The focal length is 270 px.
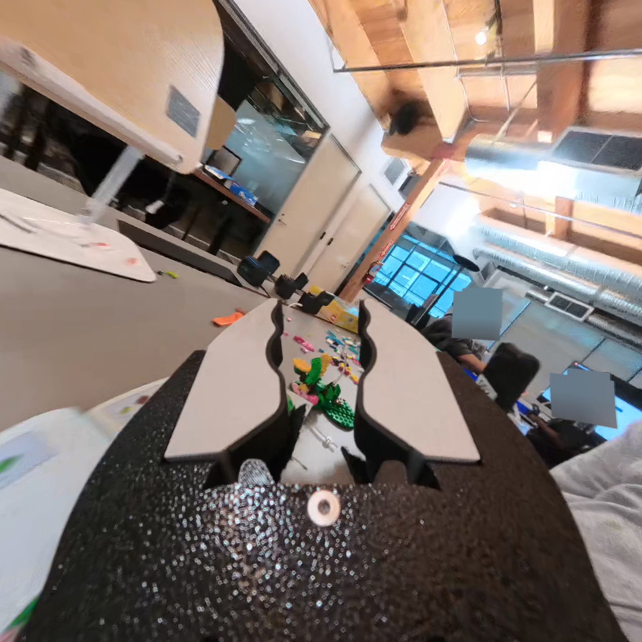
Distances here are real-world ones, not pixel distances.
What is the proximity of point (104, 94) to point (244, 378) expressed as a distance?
40.3cm

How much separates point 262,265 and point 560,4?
289.0cm

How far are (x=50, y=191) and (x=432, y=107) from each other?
4096 millimetres

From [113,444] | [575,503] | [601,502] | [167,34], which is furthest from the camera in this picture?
[167,34]

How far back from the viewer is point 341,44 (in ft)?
11.198

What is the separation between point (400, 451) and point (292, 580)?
0.113 ft

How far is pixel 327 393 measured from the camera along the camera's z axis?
1.212 ft

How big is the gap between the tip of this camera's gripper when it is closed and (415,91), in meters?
5.076

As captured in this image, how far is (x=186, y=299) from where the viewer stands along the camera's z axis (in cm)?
41.1

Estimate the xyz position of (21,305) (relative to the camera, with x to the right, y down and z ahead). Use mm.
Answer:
(-247, -13, 222)

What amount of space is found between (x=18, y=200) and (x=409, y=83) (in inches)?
193.52

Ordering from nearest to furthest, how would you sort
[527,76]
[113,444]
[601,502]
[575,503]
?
[113,444] < [601,502] < [575,503] < [527,76]

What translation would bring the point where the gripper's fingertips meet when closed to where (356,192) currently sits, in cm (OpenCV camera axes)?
(63.5, -231.3, 470.8)

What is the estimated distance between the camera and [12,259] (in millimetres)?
260

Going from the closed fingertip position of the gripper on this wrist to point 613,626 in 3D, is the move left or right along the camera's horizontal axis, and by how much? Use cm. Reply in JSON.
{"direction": "right", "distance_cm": 4.4}

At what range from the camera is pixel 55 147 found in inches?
94.54

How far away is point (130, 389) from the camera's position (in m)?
0.216

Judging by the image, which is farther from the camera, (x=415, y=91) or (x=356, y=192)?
(x=356, y=192)

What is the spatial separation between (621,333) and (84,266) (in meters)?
7.255

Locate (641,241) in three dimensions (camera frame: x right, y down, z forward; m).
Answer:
(4.330, -1.079, 3.643)

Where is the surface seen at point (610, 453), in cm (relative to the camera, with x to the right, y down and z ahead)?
(30.2, 13.9, 28.1)

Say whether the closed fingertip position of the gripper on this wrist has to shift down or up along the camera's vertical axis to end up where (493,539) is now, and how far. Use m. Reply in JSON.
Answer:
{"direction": "down", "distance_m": 0.046}

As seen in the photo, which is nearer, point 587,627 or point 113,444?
point 587,627

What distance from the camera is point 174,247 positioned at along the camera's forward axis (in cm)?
59.0

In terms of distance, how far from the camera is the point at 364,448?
0.076 meters

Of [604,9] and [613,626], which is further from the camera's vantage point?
[604,9]

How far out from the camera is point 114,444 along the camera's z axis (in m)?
0.064
